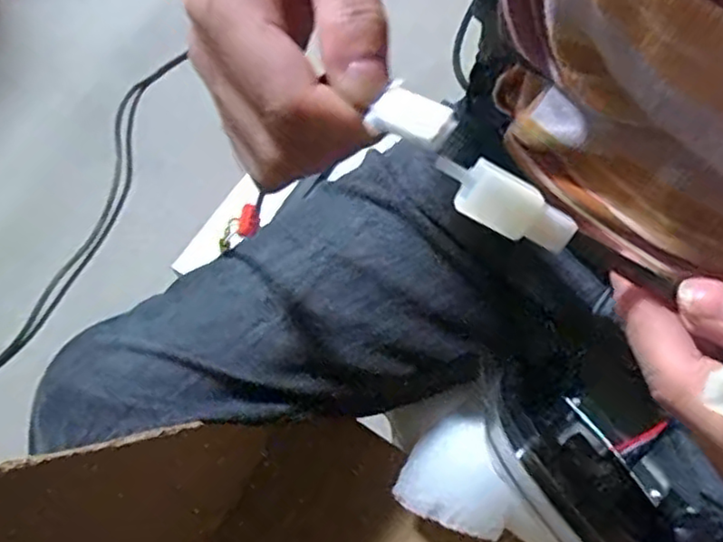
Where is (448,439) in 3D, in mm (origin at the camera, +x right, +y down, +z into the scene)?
(59, 113, 441)

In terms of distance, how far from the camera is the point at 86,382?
0.41 metres

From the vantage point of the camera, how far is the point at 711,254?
29.6 centimetres

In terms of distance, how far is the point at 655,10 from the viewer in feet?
0.74

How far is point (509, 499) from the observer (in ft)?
1.41

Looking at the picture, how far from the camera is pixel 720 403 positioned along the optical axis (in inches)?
5.69

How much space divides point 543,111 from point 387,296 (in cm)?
14.2

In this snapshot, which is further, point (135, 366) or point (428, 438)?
point (428, 438)

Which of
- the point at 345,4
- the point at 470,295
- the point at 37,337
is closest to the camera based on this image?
the point at 345,4

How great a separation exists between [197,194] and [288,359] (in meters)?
0.66

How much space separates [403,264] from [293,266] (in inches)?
2.73

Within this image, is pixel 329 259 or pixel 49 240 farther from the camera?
pixel 49 240

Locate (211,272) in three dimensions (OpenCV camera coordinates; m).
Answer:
(-0.099, 0.001, 0.433)

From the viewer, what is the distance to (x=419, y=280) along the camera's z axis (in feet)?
1.31

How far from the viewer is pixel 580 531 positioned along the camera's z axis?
29.5cm

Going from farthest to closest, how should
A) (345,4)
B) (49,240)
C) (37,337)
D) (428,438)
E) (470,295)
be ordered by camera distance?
1. (49,240)
2. (37,337)
3. (428,438)
4. (470,295)
5. (345,4)

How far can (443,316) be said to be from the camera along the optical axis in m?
0.40

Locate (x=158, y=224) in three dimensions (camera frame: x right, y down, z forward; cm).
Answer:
(-29.9, -6.8, 96.2)

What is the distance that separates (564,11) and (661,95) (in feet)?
0.18

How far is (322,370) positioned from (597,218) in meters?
0.18

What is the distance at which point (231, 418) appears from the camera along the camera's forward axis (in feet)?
1.29

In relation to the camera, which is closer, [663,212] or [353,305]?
[663,212]

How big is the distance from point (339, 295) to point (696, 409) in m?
0.26
